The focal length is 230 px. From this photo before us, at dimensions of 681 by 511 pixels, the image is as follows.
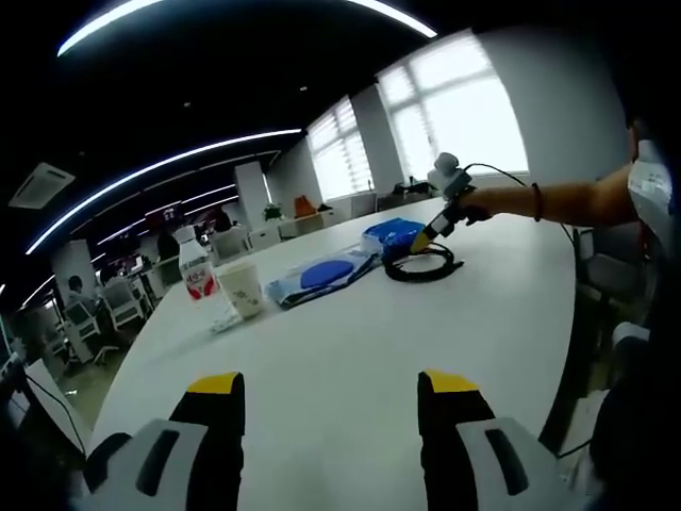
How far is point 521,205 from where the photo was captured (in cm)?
28.7

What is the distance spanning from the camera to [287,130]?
409.2 cm

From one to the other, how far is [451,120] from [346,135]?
2.08 meters

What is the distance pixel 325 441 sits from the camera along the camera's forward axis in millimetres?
129

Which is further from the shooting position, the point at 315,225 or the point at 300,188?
the point at 300,188

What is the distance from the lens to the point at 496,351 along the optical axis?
157 mm

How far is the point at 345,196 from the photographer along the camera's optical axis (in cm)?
409.4

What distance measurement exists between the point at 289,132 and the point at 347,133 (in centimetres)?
150.5

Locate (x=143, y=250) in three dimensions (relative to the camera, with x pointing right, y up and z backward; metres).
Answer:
(-3.378, 0.333, -2.846)

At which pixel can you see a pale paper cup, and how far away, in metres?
(242, 290), 0.346 metres

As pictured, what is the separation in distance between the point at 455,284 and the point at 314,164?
4.98 meters

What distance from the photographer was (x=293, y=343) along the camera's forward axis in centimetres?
26.7

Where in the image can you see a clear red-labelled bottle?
(194, 275)

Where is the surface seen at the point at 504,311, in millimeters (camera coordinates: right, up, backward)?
(192, -47, -202)

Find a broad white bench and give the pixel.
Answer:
(352, 350)

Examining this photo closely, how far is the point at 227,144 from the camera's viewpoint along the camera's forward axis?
3.62 m

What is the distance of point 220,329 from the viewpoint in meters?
0.34

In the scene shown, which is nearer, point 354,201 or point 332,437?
point 332,437

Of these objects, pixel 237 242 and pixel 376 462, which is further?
pixel 237 242
